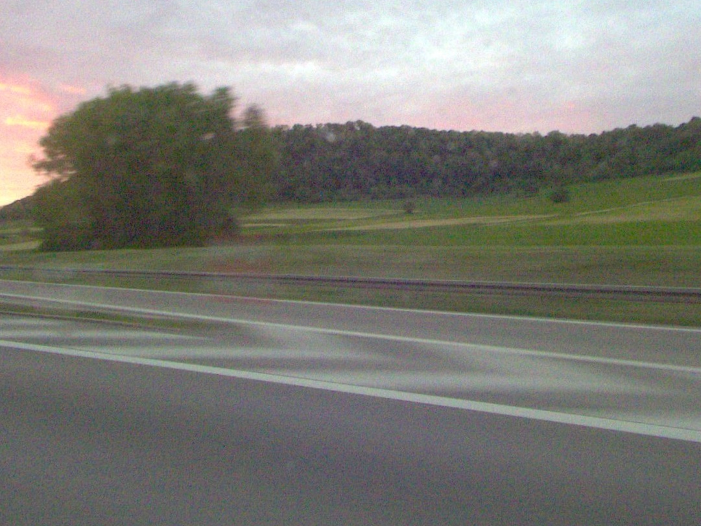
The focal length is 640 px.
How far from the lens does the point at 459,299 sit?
16858 millimetres

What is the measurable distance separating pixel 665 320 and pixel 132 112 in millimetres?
75173

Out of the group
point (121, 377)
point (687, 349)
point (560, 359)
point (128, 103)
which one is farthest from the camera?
point (128, 103)

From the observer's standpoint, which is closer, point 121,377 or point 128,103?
point 121,377

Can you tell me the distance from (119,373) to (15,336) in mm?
4740

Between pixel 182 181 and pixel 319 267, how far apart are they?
140 feet

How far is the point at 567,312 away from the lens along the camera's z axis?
57.7ft

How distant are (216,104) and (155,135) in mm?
7434

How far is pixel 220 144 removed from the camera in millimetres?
74223

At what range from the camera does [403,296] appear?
21.8 m

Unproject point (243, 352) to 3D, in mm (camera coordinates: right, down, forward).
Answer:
(-1543, 1242, 9412)

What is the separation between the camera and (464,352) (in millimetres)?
9253

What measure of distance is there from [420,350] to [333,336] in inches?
86.6

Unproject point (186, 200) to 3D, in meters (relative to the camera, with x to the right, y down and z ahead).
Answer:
(-19.03, -6.98, 75.09)

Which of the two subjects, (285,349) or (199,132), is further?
(199,132)

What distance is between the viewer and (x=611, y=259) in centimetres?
1946

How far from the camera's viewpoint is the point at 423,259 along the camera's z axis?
24781 mm

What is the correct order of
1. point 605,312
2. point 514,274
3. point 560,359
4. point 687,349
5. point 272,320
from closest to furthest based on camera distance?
point 560,359, point 687,349, point 272,320, point 605,312, point 514,274

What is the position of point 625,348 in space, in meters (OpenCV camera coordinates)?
(4.26, 1.27, 9.71)

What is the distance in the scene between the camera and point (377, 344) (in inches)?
396

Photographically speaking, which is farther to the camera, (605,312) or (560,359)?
(605,312)

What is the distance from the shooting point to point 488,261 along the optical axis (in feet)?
73.8

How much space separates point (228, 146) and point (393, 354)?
6907 centimetres
